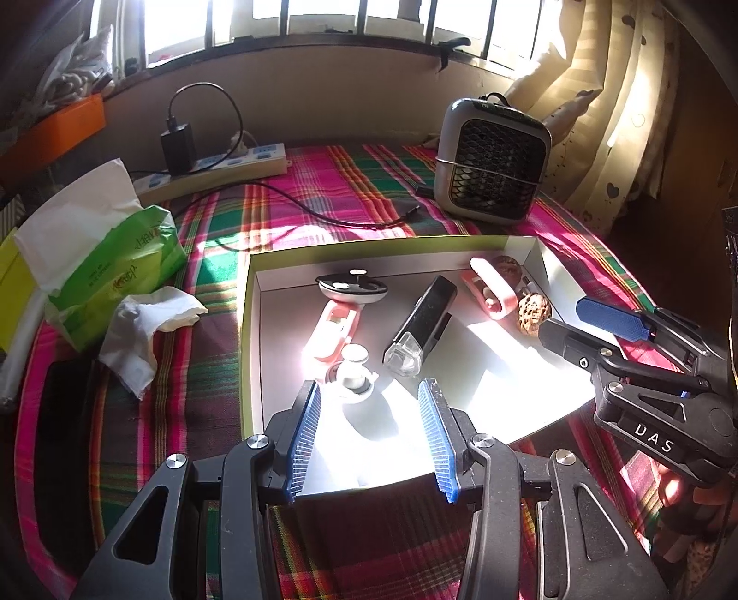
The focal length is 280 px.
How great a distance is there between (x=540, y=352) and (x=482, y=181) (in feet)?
0.580

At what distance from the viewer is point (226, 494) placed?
55 millimetres

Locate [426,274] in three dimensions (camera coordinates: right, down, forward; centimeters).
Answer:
(4.6, -3.2, 22.2)

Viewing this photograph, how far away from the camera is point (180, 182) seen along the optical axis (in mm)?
287

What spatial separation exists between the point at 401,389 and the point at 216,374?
0.367 ft

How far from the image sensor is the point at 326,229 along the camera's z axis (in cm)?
24.9

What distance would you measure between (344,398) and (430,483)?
6.5cm

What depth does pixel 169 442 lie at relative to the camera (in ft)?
0.400

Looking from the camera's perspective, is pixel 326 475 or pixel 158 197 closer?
pixel 326 475

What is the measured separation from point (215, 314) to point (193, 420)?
79 mm

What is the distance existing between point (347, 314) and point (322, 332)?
20 mm

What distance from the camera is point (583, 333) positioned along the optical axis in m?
0.119

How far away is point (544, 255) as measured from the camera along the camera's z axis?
0.214 meters

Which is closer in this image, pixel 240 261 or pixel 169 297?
pixel 169 297

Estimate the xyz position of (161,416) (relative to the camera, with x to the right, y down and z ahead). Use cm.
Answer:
(-12.5, 6.2, 13.1)

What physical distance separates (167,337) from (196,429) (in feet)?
0.252

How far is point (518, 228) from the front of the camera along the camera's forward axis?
0.298 metres

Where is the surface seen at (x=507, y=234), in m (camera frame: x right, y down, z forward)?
(0.155, -0.089, 0.282)

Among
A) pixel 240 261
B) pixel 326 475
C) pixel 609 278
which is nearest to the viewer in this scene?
pixel 326 475

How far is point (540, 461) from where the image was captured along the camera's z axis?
68 mm

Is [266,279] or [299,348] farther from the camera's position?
[266,279]

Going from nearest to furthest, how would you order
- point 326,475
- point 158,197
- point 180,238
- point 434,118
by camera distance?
point 326,475 → point 180,238 → point 158,197 → point 434,118

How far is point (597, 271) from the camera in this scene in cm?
26.7
